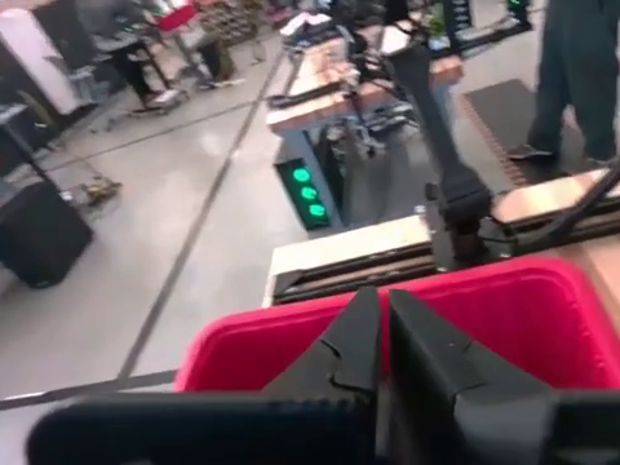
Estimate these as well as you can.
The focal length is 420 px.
Is the spot at column 517, row 346 farther from the camera than the spot at column 331, row 434, or is it the other way around?
the spot at column 517, row 346

Depth reading at the spot at column 76, row 189, in centimetres? Spell it out.
four hundred fifty centimetres

Determine whether the spot at column 441, row 191 is positioned at a distance of less than 200 centimetres from the camera. Return a boolean.
true

How far away from the viewer does the spot at column 344, row 173 sit, in centimetres? Spell it out.
two hundred seventy-three centimetres

Does the camera see the spot at column 503, row 62 from a shorter distance than the spot at column 217, row 127? Return a boolean.
true

Q: distance between the spot at column 331, row 434 and the spot at column 76, row 189, in centimetres? Spell it out.
five hundred seven centimetres

what is distance between the spot at column 441, row 191 and the spot at column 503, row 62
Use centimetres. Spell it out.
three hundred forty-eight centimetres

